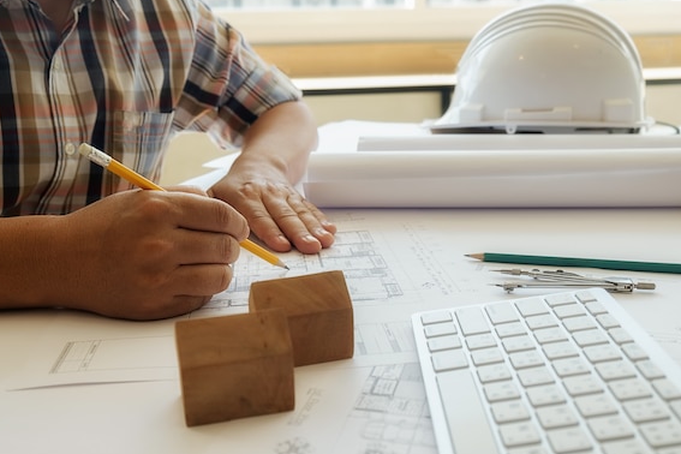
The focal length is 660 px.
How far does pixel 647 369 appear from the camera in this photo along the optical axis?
1.25ft

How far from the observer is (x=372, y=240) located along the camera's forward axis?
2.38 ft

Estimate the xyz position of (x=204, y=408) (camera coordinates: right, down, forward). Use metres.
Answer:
(-0.08, 0.11, 0.38)

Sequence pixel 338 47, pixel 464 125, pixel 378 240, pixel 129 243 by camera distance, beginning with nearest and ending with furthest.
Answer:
pixel 129 243, pixel 378 240, pixel 464 125, pixel 338 47

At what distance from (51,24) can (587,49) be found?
0.77 metres

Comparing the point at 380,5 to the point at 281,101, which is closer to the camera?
the point at 281,101

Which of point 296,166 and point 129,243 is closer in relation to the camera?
point 129,243

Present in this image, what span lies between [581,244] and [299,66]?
1.41 meters

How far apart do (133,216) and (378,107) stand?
1382 mm

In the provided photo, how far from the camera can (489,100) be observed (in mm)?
1105

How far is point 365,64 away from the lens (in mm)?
1962

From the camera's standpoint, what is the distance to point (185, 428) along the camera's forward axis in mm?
381

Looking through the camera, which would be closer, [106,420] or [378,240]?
[106,420]

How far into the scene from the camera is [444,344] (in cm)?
44

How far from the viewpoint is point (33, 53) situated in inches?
29.1

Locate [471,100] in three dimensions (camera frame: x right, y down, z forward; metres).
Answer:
(0.22, -0.22, 1.13)

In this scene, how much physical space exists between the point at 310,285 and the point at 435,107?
1.50 m

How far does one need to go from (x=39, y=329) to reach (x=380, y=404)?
0.29 metres

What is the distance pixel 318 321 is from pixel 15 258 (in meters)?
0.28

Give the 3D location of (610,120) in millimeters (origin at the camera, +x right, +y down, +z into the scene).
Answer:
(423, -166, 1038)

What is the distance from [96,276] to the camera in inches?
20.7

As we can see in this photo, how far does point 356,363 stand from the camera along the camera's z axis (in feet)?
1.49

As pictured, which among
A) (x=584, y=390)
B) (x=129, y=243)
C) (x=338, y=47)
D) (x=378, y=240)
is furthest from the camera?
(x=338, y=47)
